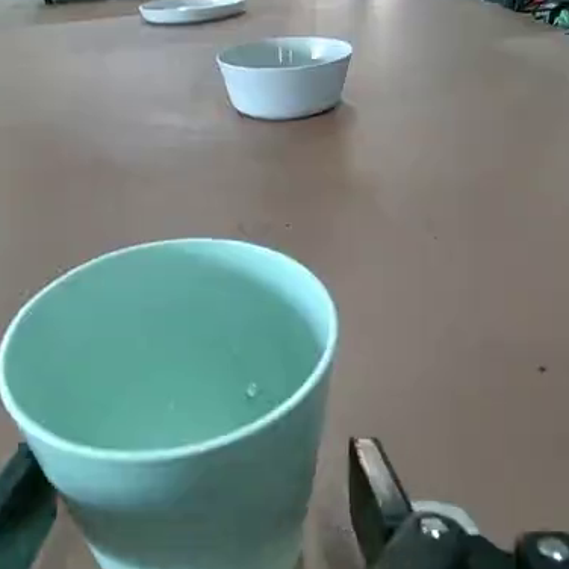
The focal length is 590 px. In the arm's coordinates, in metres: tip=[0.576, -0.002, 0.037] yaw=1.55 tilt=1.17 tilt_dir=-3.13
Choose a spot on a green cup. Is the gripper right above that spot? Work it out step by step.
Green cup: at (168, 394)
Spot straight below the gripper: (219, 540)
Error right in the image ≈ -0.010 m
Error up in the image ≈ 0.015 m
Image right, in the arm's axes = (cos(yaw), sin(yaw)) = (cos(1.55), sin(1.55)) = (0.021, 1.000)
Image up, in the arm's axes = (-sin(yaw), cos(yaw)) = (-1.000, 0.021)
Move = error right * image right + error up * image up = -0.010 * (0.021, 1.000) + 0.015 * (-1.000, 0.021) = (-0.015, -0.010) m
New position = tip + move = (0.576, -0.002) + (-0.015, -0.010) = (0.561, -0.012) m
Distance to move = sqrt((-0.015)^2 + (-0.010)^2) = 0.018 m
Lined up (within 0.02 m)? 0.018 < 0.02, so yes
